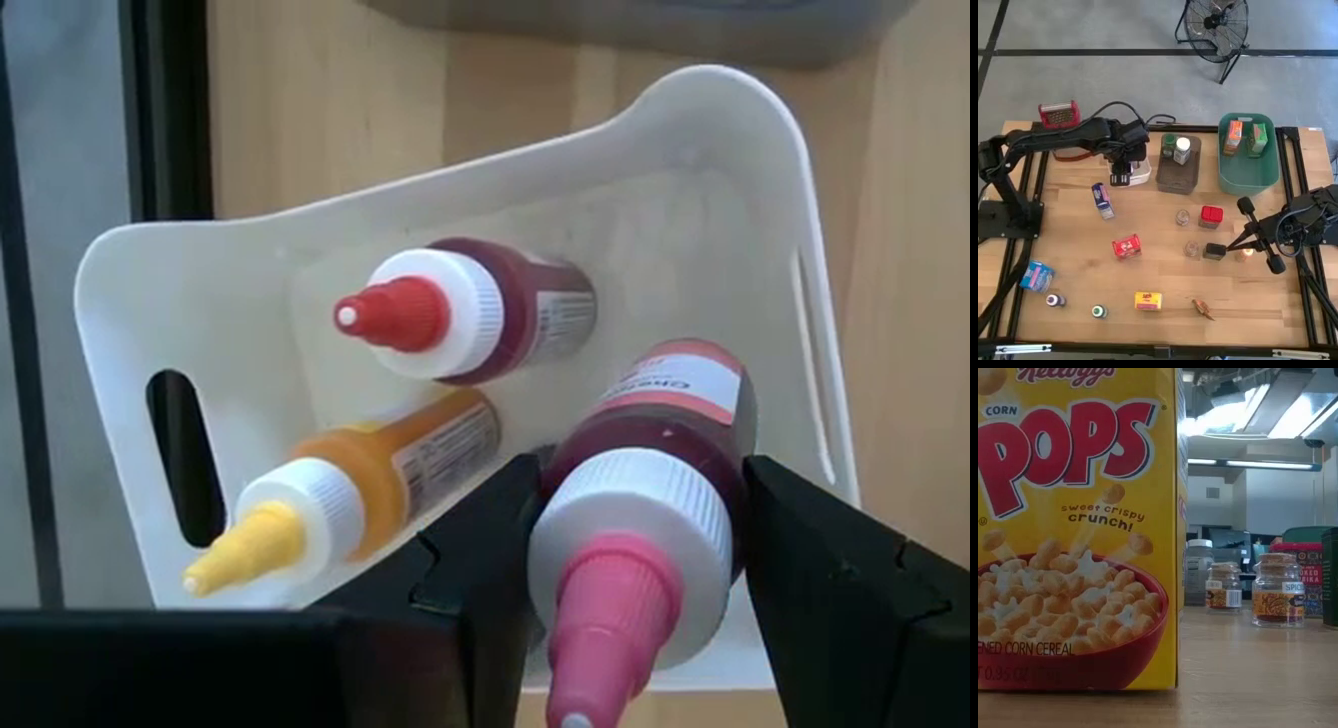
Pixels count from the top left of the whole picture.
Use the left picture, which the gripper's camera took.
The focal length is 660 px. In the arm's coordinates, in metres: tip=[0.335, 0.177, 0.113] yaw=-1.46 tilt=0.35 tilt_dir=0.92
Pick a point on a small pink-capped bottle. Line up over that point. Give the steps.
Small pink-capped bottle: pixel (643, 514)
Where the gripper would land: (636, 484)
Offset right in the image ~ 0.005 m
Offset up in the image ~ 0.003 m
Image right, in the arm's axes = (cos(yaw), sin(yaw)) = (cos(-1.46), sin(-1.46)) = (0.111, -0.994)
Image up, in the arm's axes = (-sin(yaw), cos(yaw)) = (0.994, 0.111)
Move = offset right * image right + offset up * image up = 0.005 * (0.111, -0.994) + 0.003 * (0.994, 0.111) = (0.004, -0.005) m
Goal = tip + move = (0.335, 0.177) + (0.004, -0.005) = (0.339, 0.172) m
Length of the move = sqrt(0.004**2 + (-0.005)**2) = 0.006 m
Lined up already (within 0.02 m)? 0.006 < 0.02, so yes
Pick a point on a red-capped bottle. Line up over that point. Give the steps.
Red-capped bottle: pixel (463, 314)
Where the gripper would land: (636, 484)
Offset right in the image ~ -0.038 m
Offset up in the image ~ 0.027 m
Image right, in the arm's axes = (cos(yaw), sin(yaw)) = (cos(-1.46), sin(-1.46)) = (0.111, -0.994)
Image up, in the arm's axes = (-sin(yaw), cos(yaw)) = (0.994, 0.111)
Move = offset right * image right + offset up * image up = -0.038 * (0.111, -0.994) + 0.027 * (0.994, 0.111) = (0.023, 0.041) m
Goal = tip + move = (0.335, 0.177) + (0.023, 0.041) = (0.358, 0.218) m
Length of the move = sqrt(0.023**2 + 0.041**2) = 0.047 m
Lined up already (within 0.02 m)? 0.047 >= 0.02, so no
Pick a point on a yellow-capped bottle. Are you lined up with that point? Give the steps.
Yellow-capped bottle: pixel (346, 496)
Where the gripper would land: (636, 484)
Offset right in the image ~ -0.074 m
Offset up in the image ~ -0.016 m
Image right, in the arm's axes = (cos(yaw), sin(yaw)) = (cos(-1.46), sin(-1.46)) = (0.111, -0.994)
Image up, in the arm's axes = (-sin(yaw), cos(yaw)) = (0.994, 0.111)
Move = offset right * image right + offset up * image up = -0.074 * (0.111, -0.994) + (-0.016) * (0.994, 0.111) = (-0.024, 0.072) m
Goal = tip + move = (0.335, 0.177) + (-0.024, 0.072) = (0.311, 0.249) m
Length of the move = sqrt((-0.024)**2 + 0.072**2) = 0.076 m
Lined up (within 0.02 m)? 0.076 >= 0.02, so no
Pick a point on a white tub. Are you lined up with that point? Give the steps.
White tub: pixel (146, 283)
Where the gripper would land: (636, 484)
Offset right in the image ~ -0.150 m
Offset up in the image ~ 0.036 m
Image right, in the arm's axes = (cos(yaw), sin(yaw)) = (cos(-1.46), sin(-1.46)) = (0.111, -0.994)
Image up, in the arm's axes = (-sin(yaw), cos(yaw)) = (0.994, 0.111)
Move = offset right * image right + offset up * image up = -0.150 * (0.111, -0.994) + 0.036 * (0.994, 0.111) = (0.019, 0.153) m
Goal = tip + move = (0.335, 0.177) + (0.019, 0.153) = (0.354, 0.330) m
Length of the move = sqrt(0.019**2 + 0.153**2) = 0.154 m
Lined up (within 0.02 m)? 0.154 >= 0.02, so no
